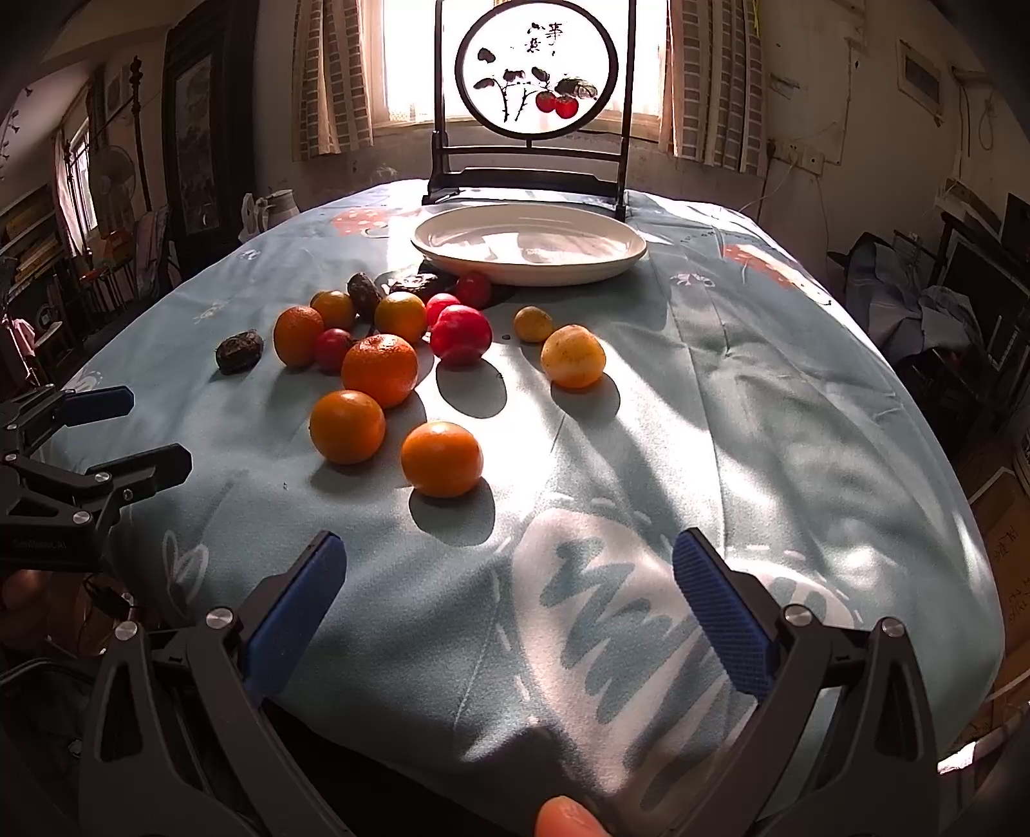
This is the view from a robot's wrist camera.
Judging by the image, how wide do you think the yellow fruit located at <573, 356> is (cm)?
Around 3.8 cm.
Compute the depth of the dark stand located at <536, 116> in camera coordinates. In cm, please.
Around 54.7 cm.
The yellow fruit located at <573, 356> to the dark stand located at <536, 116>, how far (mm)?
Around 594 mm.
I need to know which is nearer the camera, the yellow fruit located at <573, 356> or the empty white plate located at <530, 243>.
The yellow fruit.
